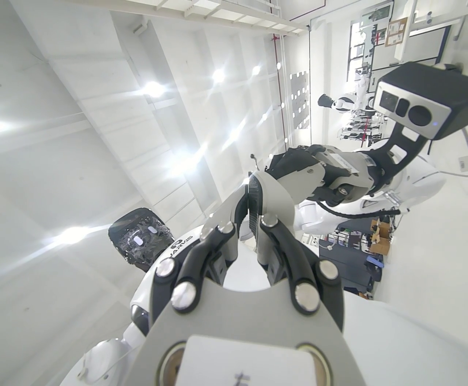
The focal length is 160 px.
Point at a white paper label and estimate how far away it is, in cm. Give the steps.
Pixel: (210, 361)
Endpoints: (182, 360), (313, 360)
Apparent size = 313 - 182 = 131 px
Physical size ≈ 3.4 cm
Distance from the camera = focal length · physical size / apparent size = 160 · 3.4 / 131 = 4.2 cm
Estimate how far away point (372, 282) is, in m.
3.677
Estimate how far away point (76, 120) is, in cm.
312.1
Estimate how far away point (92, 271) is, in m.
3.455
